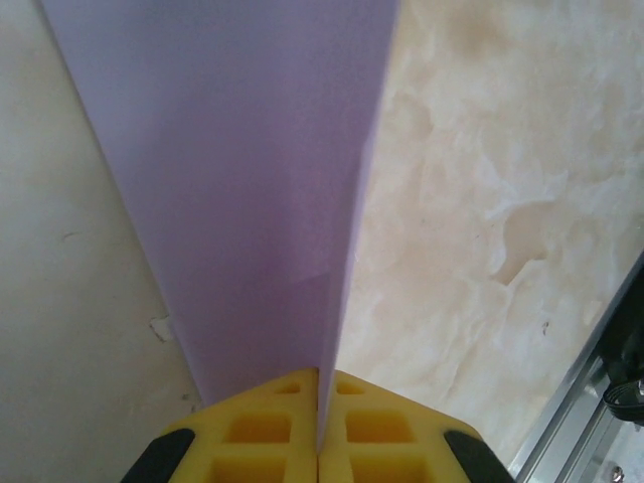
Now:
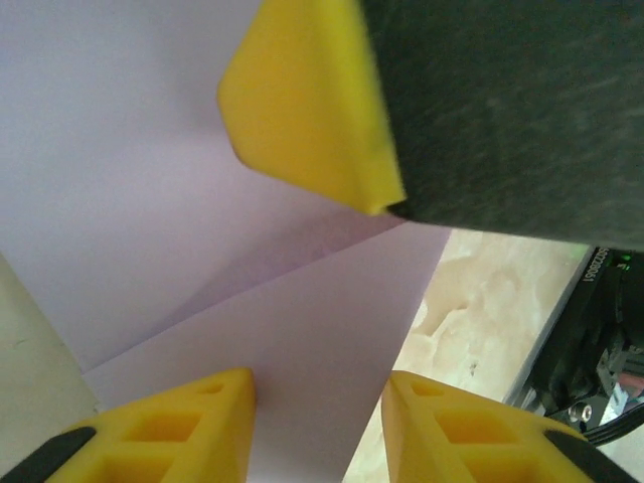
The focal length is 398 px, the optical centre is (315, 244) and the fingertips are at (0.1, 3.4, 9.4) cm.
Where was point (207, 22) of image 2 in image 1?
out of view
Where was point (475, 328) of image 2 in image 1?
[551, 283]
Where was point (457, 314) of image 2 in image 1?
[535, 264]
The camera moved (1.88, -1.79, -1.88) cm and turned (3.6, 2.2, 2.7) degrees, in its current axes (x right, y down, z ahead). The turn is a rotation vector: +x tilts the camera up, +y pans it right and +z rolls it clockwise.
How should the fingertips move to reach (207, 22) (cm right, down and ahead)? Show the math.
In image 1: out of view, so can't triangulate
Depth by eye ~ 11.8 cm
Right of the camera = (x - centre x) * depth / focal length = (207 - 315) * 11.8 / 398 = -3.2 cm
Down from the camera = (y - centre y) * depth / focal length = (22 - 244) * 11.8 / 398 = -6.6 cm
Offset = (right, down, depth) - fingertips = (-3.2, -6.6, 11.8) - (0.1, 3.4, 9.4) = (-3.3, -10.0, 2.4) cm
Between the fingers? no
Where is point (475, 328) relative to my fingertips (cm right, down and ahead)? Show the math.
In image 1: (551, 283)
Lens distortion: small
With the camera's turn undone = (551, 283) rotated by (-3.6, -2.2, -2.7) degrees = (535, 297)
Parallax in x = 535 - 475 = 60 px
Pixels from centre = 535 - 315 = 220 px
Depth = (focal length * move right - pixels from centre * move ahead) / parallax = (398 * 1.88 - 220 * (-1.88)) / 60 = (748.24 - (-413.6)) / 60 = 1161.84 / 60 = 19.4 cm
Right of the camera = (x - centre x) * depth / focal length = (475 - 315) * 19.4 / 398 = 7.8 cm
Down from the camera = (y - centre y) * depth / focal length = (328 - 244) * 19.4 / 398 = 4.1 cm
Offset = (right, down, depth) - fingertips = (7.8, 4.1, 19.4) - (0.1, 3.4, 9.4) = (7.7, 0.7, 10.0) cm
Between the fingers? no
